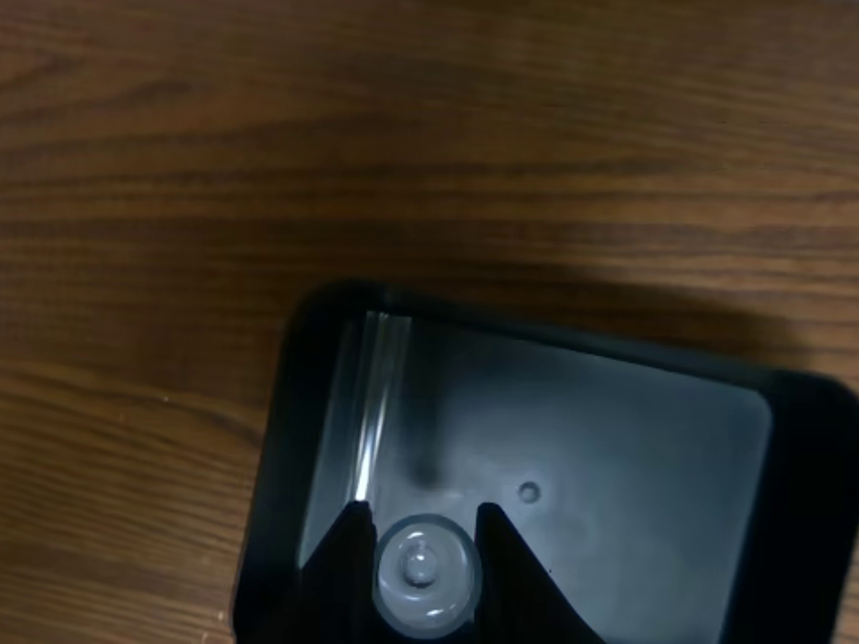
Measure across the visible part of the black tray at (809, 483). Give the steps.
Actual size ≈ 18.8 cm
Opposite edges: (263, 453), (847, 571)
Size in pixels = √((847 - 263)² + (571 - 453)²) = 596 px
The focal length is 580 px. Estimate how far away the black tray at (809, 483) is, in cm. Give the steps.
Distance from the camera = focal length · actual size / size in pixels = 580 · 18.8 / 596 = 18.3 cm
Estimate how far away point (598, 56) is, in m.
0.22
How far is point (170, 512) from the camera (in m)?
0.23
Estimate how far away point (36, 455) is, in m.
0.24
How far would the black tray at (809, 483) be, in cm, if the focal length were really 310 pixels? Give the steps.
Distance from the camera = focal length · actual size / size in pixels = 310 · 18.8 / 596 = 9.8 cm
